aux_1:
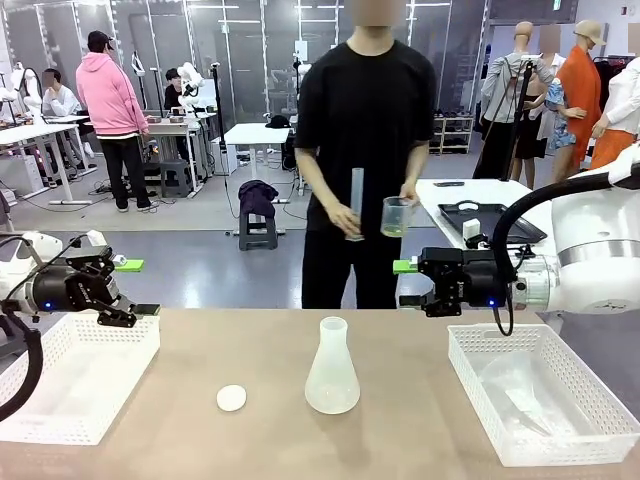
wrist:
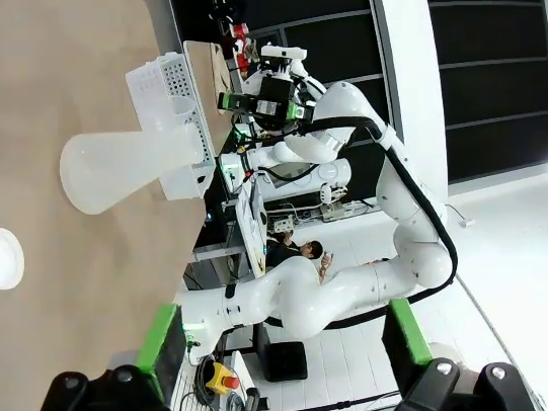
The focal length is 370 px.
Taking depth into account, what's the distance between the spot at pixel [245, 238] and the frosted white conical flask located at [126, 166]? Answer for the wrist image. The spot at pixel [245, 238] and the frosted white conical flask located at [126, 166] sit about 1667mm from each other.
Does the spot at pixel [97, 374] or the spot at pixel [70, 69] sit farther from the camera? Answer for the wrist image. From the camera's viewpoint, the farther of the spot at pixel [97, 374] and the spot at pixel [70, 69] is the spot at pixel [70, 69].
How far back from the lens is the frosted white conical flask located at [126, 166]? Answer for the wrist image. The range from the camera to the frosted white conical flask located at [126, 166] is 417mm.
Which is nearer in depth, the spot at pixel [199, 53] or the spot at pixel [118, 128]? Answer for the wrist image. The spot at pixel [199, 53] and the spot at pixel [118, 128] differ in depth, and the closer of them is the spot at pixel [118, 128].
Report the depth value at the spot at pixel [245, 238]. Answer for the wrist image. The distance from the camera to the spot at pixel [245, 238] is 2067mm.
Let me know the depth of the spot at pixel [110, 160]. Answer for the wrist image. From the lens, the spot at pixel [110, 160] is about 414mm away.
